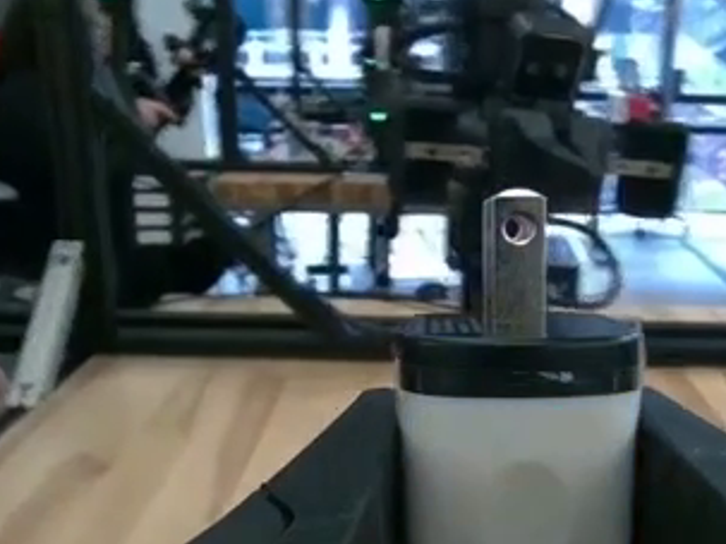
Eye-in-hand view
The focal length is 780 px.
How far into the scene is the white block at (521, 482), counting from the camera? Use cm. 8.8
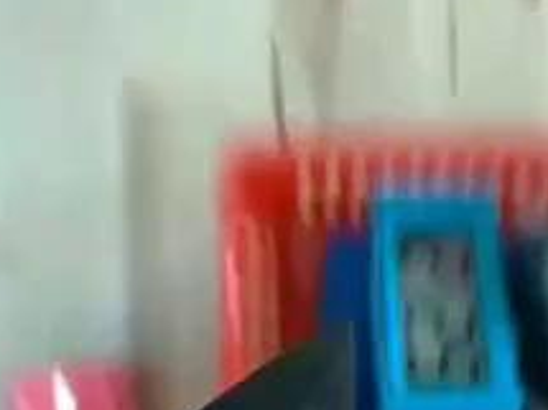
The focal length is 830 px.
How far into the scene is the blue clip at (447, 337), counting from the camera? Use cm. 20.6
